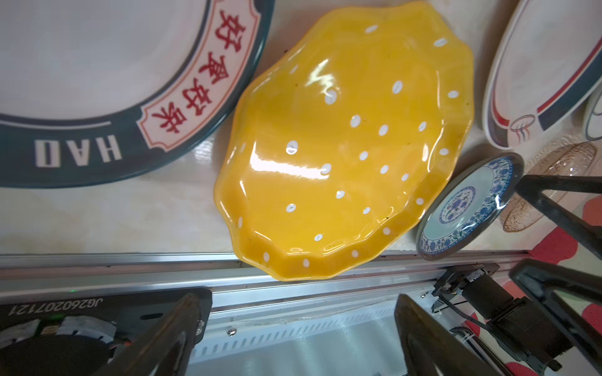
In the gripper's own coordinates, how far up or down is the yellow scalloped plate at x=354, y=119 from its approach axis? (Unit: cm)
It's 6.0 cm up.
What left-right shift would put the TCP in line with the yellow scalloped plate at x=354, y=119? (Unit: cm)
It comes to 4.2 cm to the right.
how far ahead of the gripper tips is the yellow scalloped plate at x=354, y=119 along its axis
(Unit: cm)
That'd be 8.7 cm.
